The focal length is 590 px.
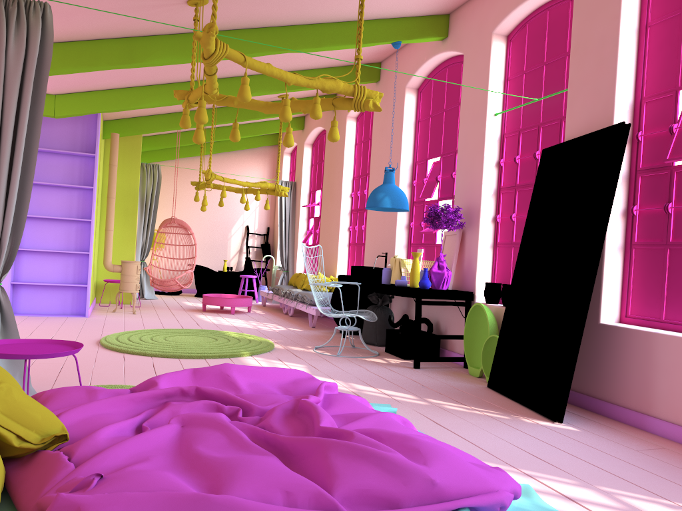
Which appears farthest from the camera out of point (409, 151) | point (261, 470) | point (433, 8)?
point (409, 151)

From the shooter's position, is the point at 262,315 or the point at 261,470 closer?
the point at 261,470

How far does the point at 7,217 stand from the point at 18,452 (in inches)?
98.8

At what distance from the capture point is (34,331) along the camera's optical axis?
6882 mm

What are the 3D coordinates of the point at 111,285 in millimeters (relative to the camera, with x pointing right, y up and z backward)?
(-4124, -422, -10617)

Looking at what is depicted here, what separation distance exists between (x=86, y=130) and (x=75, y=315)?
2.70m

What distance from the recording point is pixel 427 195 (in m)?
7.72

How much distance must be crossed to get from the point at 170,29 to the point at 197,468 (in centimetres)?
517

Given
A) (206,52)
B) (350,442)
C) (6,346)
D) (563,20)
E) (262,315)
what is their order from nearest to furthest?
(350,442), (6,346), (206,52), (563,20), (262,315)

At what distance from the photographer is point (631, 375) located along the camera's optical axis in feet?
14.2

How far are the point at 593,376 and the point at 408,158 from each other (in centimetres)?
443

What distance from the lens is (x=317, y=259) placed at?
12.2 metres

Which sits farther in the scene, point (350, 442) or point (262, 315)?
point (262, 315)

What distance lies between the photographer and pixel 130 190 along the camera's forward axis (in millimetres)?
10680

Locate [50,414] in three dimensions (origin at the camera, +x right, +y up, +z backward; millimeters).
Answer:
(-1057, -555, -2147)

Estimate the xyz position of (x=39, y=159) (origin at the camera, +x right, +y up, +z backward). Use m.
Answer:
(-4.29, 1.47, -8.41)

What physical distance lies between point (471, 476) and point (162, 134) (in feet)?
36.2

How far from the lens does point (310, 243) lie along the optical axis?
12.9 meters

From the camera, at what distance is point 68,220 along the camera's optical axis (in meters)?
8.56

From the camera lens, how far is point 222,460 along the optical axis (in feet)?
6.26

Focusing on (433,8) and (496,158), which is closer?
(496,158)

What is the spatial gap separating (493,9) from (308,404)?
5392mm

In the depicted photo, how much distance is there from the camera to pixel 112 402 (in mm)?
2446
